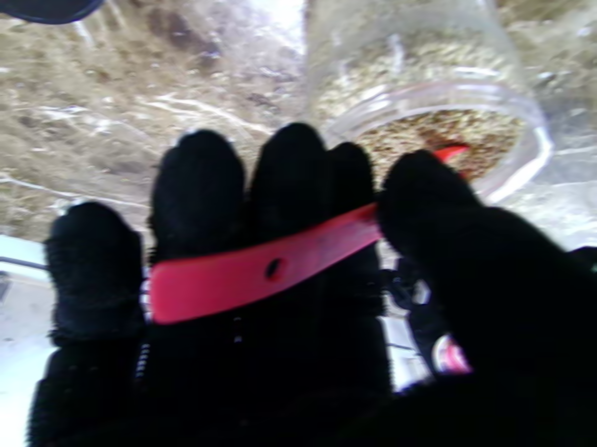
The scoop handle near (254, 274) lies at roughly 7.1 centimeters from the camera.
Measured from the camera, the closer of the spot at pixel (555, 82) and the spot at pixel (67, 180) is the spot at pixel (555, 82).
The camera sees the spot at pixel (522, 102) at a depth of 10.7 centimeters.
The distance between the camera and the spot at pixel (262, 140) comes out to 24.7 centimeters.
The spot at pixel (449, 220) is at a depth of 7.3 centimeters.
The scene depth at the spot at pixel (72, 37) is 16.9 centimeters.
